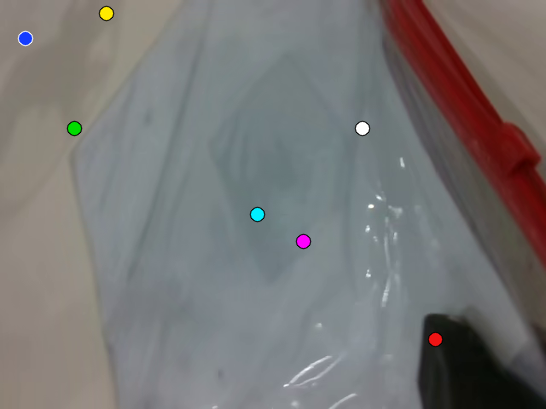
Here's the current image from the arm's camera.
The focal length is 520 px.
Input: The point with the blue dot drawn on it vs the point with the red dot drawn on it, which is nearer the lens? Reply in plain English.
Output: Between the point with the blue dot drawn on it and the point with the red dot drawn on it, the lens is nearest to the point with the red dot drawn on it.
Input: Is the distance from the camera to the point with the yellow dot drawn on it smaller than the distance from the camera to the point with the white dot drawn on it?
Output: No.
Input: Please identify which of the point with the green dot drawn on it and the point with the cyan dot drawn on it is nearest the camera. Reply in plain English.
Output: Looking at the point with the green dot drawn on it and the point with the cyan dot drawn on it, the camera sits closer to the point with the cyan dot drawn on it.
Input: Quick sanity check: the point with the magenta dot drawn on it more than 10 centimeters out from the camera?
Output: Yes.
